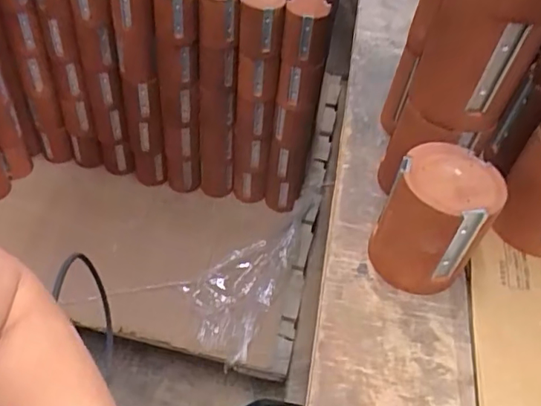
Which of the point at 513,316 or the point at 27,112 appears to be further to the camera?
the point at 27,112

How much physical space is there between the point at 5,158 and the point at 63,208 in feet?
0.533

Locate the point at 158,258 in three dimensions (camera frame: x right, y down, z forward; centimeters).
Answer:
(-24.2, 12.0, 115.5)

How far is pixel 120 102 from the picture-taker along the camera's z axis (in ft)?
3.383

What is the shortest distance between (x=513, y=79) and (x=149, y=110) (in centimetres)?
73.7

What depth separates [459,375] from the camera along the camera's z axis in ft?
1.330

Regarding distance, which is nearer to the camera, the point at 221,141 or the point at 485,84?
the point at 485,84

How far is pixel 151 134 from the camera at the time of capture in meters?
1.082

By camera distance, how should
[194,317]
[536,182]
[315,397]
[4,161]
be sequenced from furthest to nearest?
[4,161], [194,317], [536,182], [315,397]

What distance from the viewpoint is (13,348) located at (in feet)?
0.872

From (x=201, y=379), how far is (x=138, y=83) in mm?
566

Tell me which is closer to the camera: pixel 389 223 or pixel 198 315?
pixel 389 223

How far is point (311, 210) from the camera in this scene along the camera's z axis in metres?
1.184

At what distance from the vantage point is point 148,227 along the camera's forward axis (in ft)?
3.806

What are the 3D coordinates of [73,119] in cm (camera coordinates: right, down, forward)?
(-40.5, -17.2, 109.3)

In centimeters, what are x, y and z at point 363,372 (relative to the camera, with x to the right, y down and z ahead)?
(6.8, 12.4, 39.8)

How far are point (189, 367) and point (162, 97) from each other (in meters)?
0.520

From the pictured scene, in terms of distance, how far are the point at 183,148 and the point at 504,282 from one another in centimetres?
76.9

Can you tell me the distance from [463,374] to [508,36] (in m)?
0.249

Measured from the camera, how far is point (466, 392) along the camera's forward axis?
39.8 centimetres

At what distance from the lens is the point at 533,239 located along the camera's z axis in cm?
46.0

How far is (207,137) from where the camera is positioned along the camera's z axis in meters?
1.097

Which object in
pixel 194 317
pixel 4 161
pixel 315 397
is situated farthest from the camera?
pixel 4 161
